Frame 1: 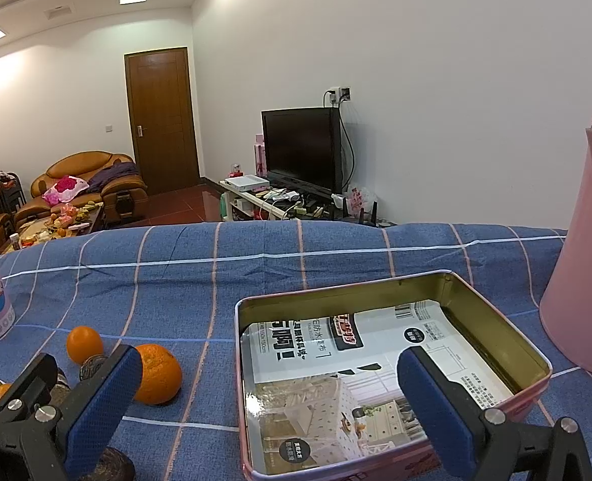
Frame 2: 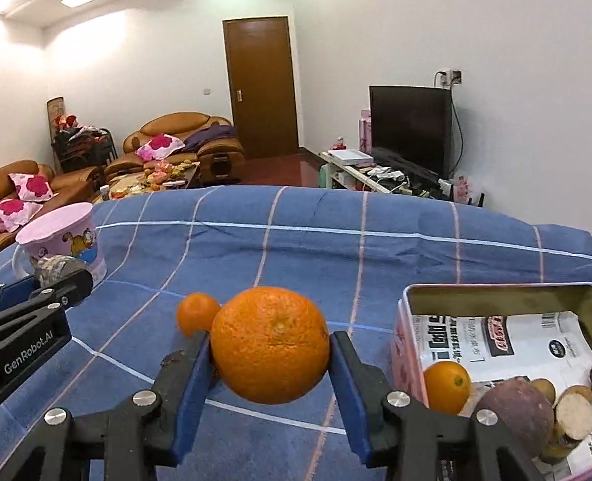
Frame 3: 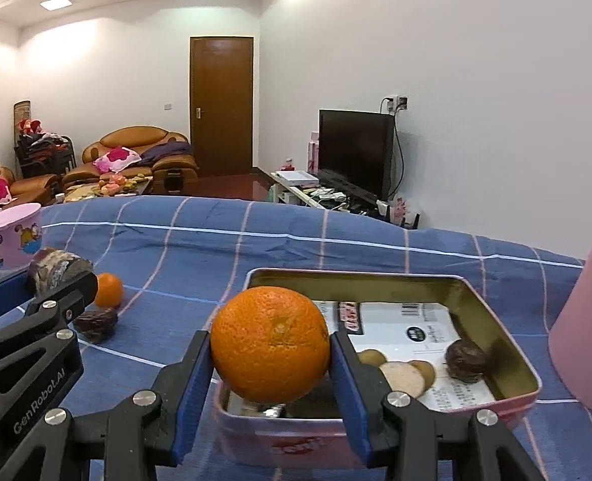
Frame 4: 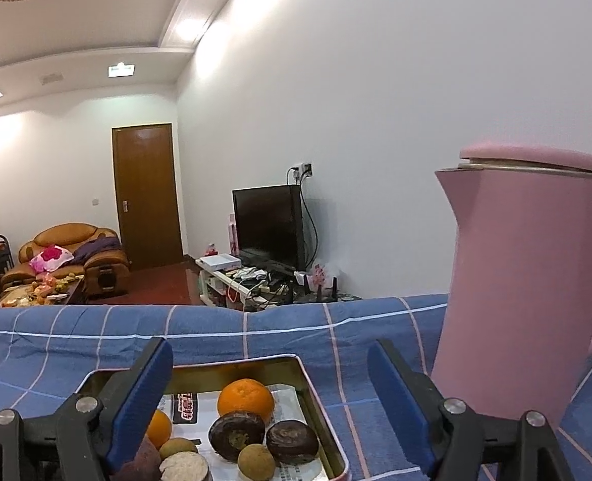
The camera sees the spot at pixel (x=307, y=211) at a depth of 167.3 cm.
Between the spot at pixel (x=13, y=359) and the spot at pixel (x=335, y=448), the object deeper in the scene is the spot at pixel (x=13, y=359).
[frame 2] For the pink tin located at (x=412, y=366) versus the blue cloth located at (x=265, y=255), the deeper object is the blue cloth.
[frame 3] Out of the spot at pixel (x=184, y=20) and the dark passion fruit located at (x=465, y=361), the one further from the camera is the spot at pixel (x=184, y=20).
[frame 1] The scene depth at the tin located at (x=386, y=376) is 21.5 cm.
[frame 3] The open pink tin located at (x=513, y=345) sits 17.2 cm from the camera.
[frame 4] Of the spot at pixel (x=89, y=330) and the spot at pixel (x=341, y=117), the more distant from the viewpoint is the spot at pixel (x=341, y=117).
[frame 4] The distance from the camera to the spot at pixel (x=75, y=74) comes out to 284.2 cm.
